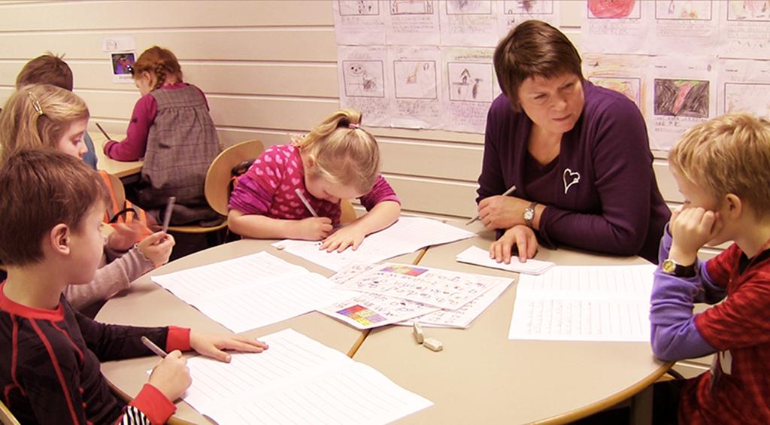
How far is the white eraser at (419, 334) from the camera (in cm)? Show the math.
Edges: (414, 321), (421, 344)
Actual size: about 4.8 cm
Size in pixels = sqrt((421 - 414)^2 + (344 - 321)^2) = 24 px
Focal length: about 720 px
Depth = focal length * actual size / size in pixels = 720 * 4.8 / 24 = 144.0 cm
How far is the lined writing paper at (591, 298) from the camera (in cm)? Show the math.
Edges: (513, 304), (650, 304)
Actual size: about 29.8 cm
Size in pixels = 650 - 513 = 137 px
Depth = focal length * actual size / size in pixels = 720 * 29.8 / 137 = 156.6 cm
